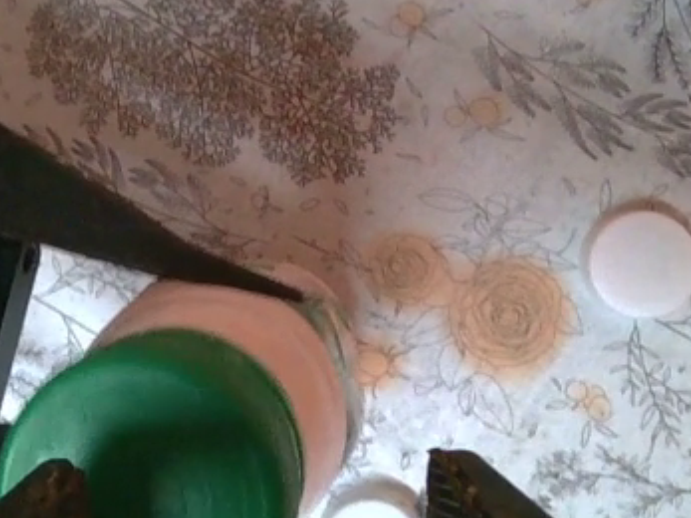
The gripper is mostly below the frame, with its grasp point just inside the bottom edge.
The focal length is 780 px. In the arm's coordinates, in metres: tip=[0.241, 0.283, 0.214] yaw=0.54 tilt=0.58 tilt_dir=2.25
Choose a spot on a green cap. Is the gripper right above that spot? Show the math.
Green cap: at (178, 427)
Where the gripper would land: (263, 491)
Error right in the picture ≈ -0.010 m
Error up in the picture ≈ 0.008 m
Picture right, in the arm's axes = (cos(yaw), sin(yaw)) = (cos(0.54), sin(0.54)) = (0.858, 0.514)
Picture up, in the arm's axes = (-sin(yaw), cos(yaw)) = (-0.514, 0.858)
Move = error right · picture right + error up · picture up = -0.010 · (0.858, 0.514) + 0.008 · (-0.514, 0.858) = (-0.013, 0.002) m
New position = tip + move = (0.241, 0.283) + (-0.013, 0.002) = (0.228, 0.285) m
Distance to move = √((-0.013)² + 0.002²) = 0.013 m
Lined up (within 0.02 m)? 0.013 < 0.02, so yes
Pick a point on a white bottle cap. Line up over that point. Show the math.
White bottle cap: at (644, 256)
Where the gripper would land: (263, 491)
Error right in the picture ≈ 0.122 m
Error up in the picture ≈ 0.041 m
Picture right, in the arm's axes = (cos(yaw), sin(yaw)) = (cos(0.54), sin(0.54)) = (0.858, 0.514)
Picture up, in the arm's axes = (-sin(yaw), cos(yaw)) = (-0.514, 0.858)
Move = error right · picture right + error up · picture up = 0.122 · (0.858, 0.514) + 0.041 · (-0.514, 0.858) = (0.084, 0.098) m
New position = tip + move = (0.241, 0.283) + (0.084, 0.098) = (0.325, 0.381) m
Distance to move = √(0.084² + 0.098²) = 0.129 m
Lined up already (within 0.02 m)? 0.129 ≥ 0.02, so no
